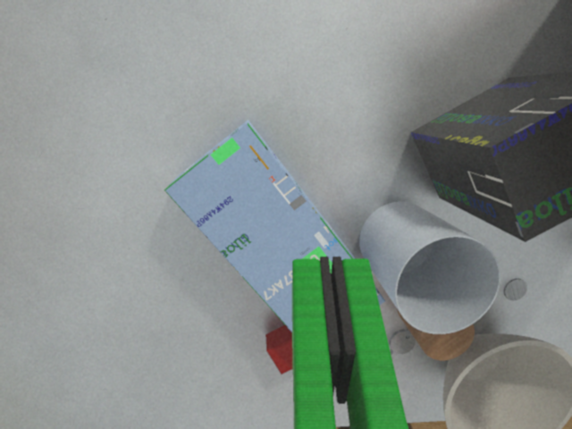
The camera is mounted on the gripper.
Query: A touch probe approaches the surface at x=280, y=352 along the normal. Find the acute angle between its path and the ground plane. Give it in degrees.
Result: around 89°
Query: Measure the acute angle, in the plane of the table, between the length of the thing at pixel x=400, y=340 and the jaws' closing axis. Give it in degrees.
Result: around 66°
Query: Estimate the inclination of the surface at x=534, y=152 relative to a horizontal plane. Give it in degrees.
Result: around 0°
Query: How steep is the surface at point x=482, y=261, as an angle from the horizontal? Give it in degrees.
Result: around 90°
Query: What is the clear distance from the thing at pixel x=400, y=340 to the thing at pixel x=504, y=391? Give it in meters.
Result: around 0.032 metres
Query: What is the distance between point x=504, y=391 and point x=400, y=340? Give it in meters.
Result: around 0.117 metres
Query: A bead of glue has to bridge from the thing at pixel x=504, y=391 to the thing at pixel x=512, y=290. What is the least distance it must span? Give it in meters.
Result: around 0.034 metres
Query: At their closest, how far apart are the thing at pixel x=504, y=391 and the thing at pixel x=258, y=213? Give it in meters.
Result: around 0.091 metres
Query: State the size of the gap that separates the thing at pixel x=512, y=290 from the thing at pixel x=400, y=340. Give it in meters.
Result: around 0.094 metres
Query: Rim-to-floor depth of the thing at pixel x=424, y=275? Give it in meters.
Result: around 0.089 metres
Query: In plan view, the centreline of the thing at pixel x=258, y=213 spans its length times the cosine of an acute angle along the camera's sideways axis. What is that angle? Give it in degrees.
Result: around 53°
